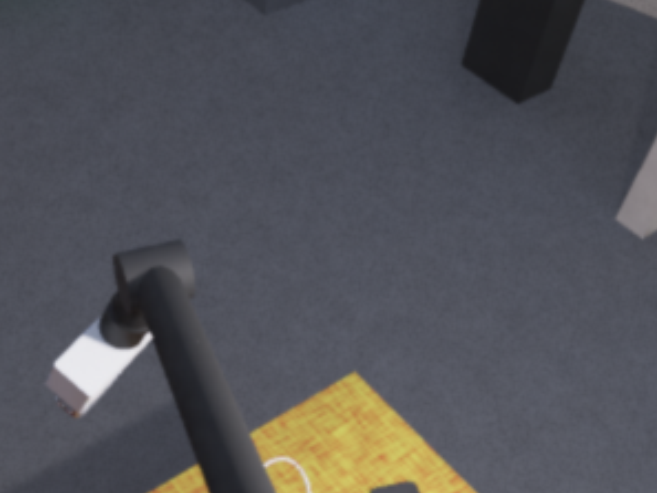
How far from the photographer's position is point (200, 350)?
0.72 m

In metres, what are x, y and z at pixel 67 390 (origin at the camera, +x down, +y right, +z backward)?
(0.140, -0.255, -0.906)

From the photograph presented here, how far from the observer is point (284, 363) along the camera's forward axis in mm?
2306

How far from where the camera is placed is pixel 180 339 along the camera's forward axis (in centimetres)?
73.0

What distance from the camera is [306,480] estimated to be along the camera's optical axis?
1.31m

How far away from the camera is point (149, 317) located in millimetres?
773

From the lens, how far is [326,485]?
4.321ft

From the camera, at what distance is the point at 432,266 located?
2616mm

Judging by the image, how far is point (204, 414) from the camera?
0.66 m

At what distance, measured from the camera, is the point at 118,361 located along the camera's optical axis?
36.08 inches
